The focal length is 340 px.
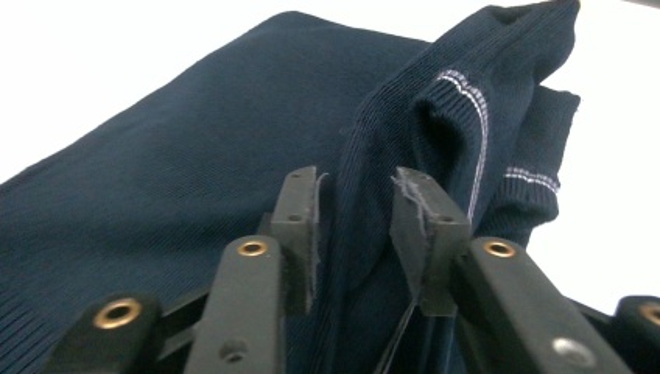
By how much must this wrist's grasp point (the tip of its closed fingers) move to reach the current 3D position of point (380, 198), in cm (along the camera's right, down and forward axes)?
(1.2, -0.2, 2.5)

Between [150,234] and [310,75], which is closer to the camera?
[150,234]

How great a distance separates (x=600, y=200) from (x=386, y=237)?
0.141 meters

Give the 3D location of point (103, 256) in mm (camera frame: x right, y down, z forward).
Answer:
(-99, 31, 148)

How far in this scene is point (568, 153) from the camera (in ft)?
0.681

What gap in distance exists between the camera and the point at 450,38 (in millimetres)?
168

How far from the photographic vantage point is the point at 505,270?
0.065m

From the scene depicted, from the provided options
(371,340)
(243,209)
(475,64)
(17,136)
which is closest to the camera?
(371,340)

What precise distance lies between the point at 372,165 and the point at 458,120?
0.037m

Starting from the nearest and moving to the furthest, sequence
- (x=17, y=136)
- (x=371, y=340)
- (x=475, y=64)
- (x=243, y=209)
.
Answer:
(x=371, y=340) < (x=475, y=64) < (x=243, y=209) < (x=17, y=136)

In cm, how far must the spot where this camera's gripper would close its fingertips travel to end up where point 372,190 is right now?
2.6

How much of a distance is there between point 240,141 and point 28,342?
0.397ft

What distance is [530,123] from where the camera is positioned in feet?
0.608

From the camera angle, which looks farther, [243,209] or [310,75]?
[310,75]

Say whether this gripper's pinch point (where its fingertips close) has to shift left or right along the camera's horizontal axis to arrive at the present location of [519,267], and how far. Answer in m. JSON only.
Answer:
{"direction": "right", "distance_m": 0.028}

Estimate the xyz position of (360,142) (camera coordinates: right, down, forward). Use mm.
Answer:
(12, -17, 135)

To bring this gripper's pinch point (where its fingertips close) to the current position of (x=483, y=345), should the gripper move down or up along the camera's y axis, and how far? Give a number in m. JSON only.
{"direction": "down", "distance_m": 0.023}

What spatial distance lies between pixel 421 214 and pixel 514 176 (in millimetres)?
103

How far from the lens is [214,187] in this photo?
0.570 ft

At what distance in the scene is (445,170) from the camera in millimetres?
135

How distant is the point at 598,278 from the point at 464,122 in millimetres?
113

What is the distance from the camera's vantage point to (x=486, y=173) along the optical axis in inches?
5.52

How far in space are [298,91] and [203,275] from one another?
0.404 ft

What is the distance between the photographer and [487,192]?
0.146m

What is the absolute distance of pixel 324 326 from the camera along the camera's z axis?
0.105 m

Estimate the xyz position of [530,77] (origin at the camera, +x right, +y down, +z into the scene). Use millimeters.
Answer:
(98, -53, 164)

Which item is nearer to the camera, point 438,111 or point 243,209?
point 438,111
